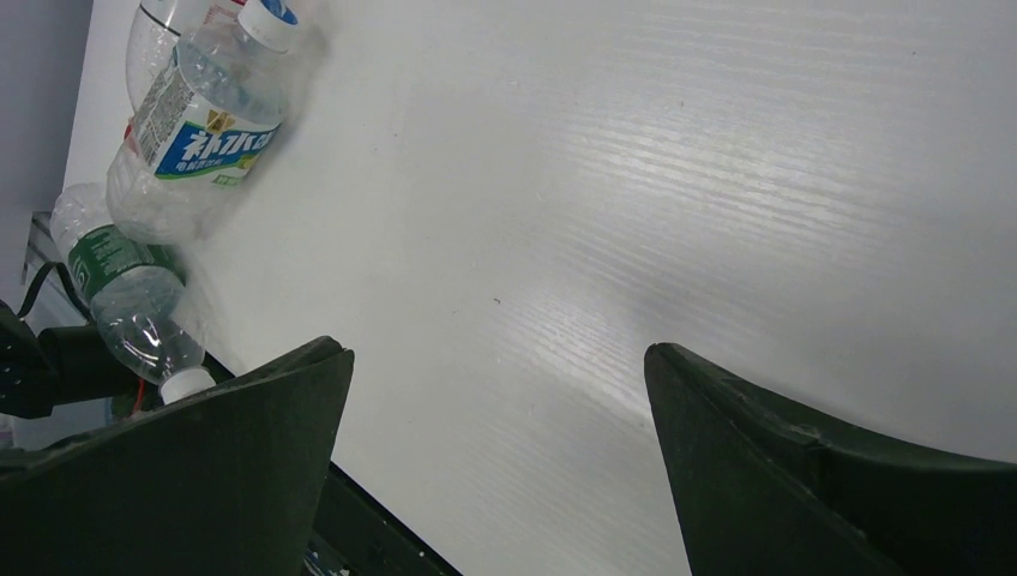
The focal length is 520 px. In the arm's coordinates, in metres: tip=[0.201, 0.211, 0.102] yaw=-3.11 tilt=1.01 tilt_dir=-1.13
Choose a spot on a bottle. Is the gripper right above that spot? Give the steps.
Bottle: pixel (210, 114)
Spot straight below the gripper: (614, 330)
Error right in the image ≈ -0.236 m
Error up in the image ≈ 0.125 m
Image right, in the arm's axes = (cos(yaw), sin(yaw)) = (cos(-3.11), sin(-3.11)) = (-1.000, -0.032)
Image up, in the arm's axes = (-sin(yaw), cos(yaw)) = (0.032, -1.000)
Move = error right × image right + error up × image up = -0.236 × (-1.000, -0.032) + 0.125 × (0.032, -1.000) = (0.240, -0.117) m
Target = tip + move = (0.201, 0.211) + (0.240, -0.117) = (0.441, 0.094) m
Length of the move = √(0.240² + (-0.117)²) = 0.267 m
Lined up (within 0.02 m)? 0.267 ≥ 0.02, so no
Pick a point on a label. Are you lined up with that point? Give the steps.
Label: pixel (107, 255)
Spot straight below the gripper: (614, 330)
Error right in the image ≈ -0.380 m
Error up in the image ≈ 0.044 m
Image right, in the arm's axes = (cos(yaw), sin(yaw)) = (cos(-3.11), sin(-3.11)) = (-1.000, -0.032)
Image up, in the arm's axes = (-sin(yaw), cos(yaw)) = (0.032, -1.000)
Move = error right × image right + error up × image up = -0.380 × (-1.000, -0.032) + 0.044 × (0.032, -1.000) = (0.381, -0.032) m
Target = tip + move = (0.201, 0.211) + (0.381, -0.032) = (0.582, 0.179) m
Length of the move = √(0.381² + (-0.032)²) = 0.382 m
Lined up (within 0.02 m)? 0.382 ≥ 0.02, so no
